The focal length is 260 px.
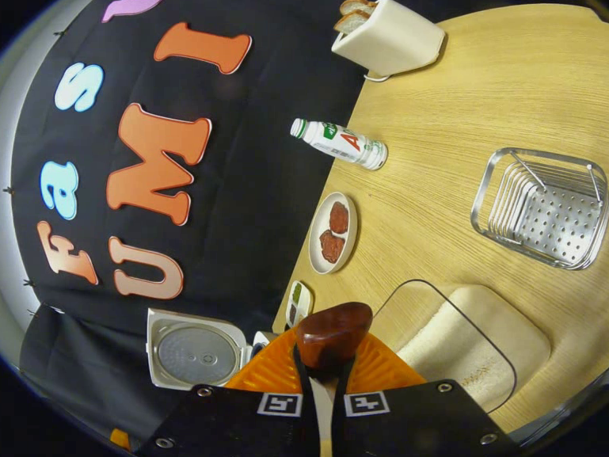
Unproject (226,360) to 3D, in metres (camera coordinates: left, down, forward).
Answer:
(0.173, 0.327, 0.461)

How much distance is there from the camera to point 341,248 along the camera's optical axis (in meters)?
0.51

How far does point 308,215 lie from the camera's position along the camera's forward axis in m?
0.81

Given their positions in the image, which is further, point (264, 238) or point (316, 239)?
point (264, 238)

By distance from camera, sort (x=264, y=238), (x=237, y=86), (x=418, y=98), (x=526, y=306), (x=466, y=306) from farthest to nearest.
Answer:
(x=264, y=238), (x=237, y=86), (x=418, y=98), (x=466, y=306), (x=526, y=306)

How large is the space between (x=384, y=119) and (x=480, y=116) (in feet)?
0.81

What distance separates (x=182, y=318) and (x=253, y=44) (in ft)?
2.56

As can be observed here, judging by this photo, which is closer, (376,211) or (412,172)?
(412,172)

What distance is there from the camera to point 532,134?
0.16 m

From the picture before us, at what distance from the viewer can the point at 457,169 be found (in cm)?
27.1

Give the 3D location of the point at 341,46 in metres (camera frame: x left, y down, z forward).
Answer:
(-0.062, -0.385, 0.351)

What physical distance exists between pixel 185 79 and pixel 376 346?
0.76m

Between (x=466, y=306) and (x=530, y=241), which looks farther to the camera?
(x=466, y=306)

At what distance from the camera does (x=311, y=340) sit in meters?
0.09

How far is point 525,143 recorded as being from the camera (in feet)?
0.56

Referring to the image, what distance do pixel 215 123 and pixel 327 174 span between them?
1.246 ft

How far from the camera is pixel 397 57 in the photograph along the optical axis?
31.7cm

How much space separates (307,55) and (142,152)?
573 millimetres

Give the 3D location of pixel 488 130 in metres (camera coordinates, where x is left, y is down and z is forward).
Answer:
(-0.218, -0.130, 0.220)

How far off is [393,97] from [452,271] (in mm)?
404

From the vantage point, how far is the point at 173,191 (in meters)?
0.67

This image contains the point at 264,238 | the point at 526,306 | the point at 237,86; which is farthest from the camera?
the point at 264,238

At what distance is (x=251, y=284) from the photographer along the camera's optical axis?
2.919 feet
